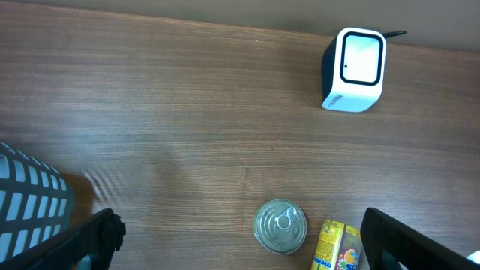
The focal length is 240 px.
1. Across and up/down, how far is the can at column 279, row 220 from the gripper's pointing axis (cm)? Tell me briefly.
The gripper should go 5.7 cm right and 19.2 cm down.
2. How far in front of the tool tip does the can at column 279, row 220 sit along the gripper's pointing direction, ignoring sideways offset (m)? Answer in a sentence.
Moving straight along its axis, the tool tip reaches the level of the can at column 279, row 220 after 0.191 m.
